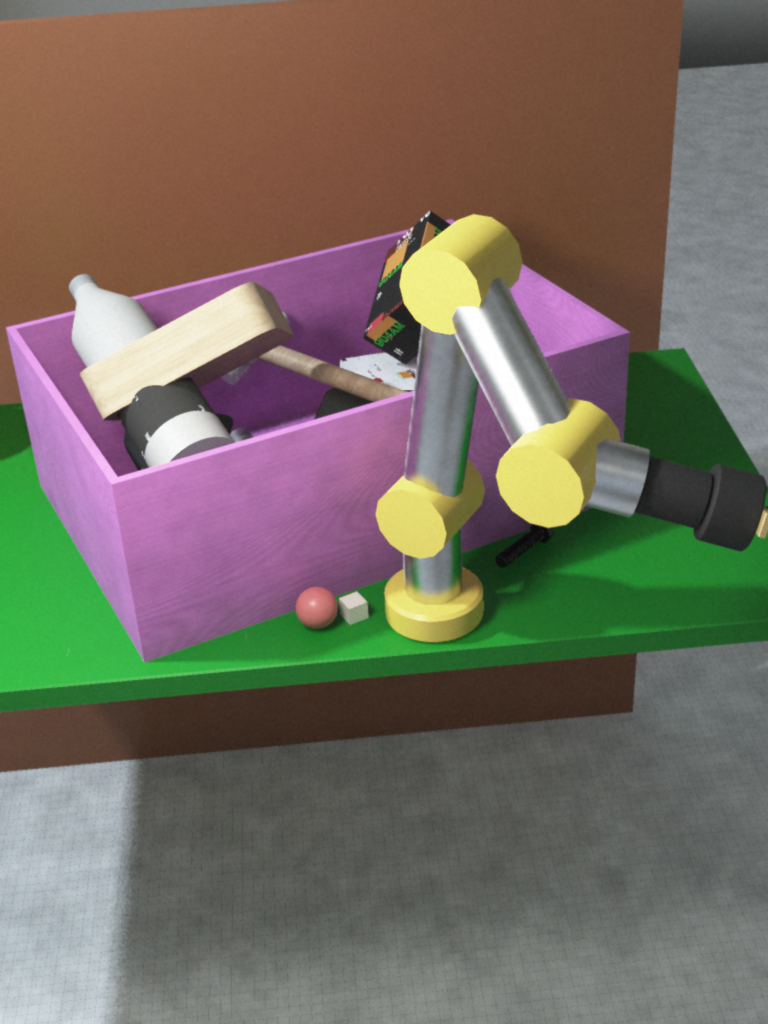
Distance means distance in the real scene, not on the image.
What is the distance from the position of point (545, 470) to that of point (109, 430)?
29.96 inches

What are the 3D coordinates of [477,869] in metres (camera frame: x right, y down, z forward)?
(0.154, 0.590, 2.263)

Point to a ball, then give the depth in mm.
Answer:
[316, 607], 1433 mm

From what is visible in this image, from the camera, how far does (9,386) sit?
208.1 cm

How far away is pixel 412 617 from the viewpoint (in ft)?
4.653

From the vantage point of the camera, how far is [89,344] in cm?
147.1

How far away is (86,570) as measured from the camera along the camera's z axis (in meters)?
1.571

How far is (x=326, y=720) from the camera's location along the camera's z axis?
8.223 feet

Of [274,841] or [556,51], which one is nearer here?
[556,51]

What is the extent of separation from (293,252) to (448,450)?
0.781 m

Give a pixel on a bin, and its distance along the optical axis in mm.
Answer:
(191, 348), 1408 mm

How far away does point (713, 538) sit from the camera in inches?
45.72

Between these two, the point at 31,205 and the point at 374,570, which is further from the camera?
the point at 31,205

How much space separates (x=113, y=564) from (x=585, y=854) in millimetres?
1173

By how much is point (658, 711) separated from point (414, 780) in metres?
0.485

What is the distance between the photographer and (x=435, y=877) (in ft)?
7.391

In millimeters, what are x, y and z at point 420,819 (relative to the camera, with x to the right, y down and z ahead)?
(63, 529, 2361)

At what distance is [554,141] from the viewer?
194.6cm

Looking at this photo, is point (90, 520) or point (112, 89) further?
point (112, 89)
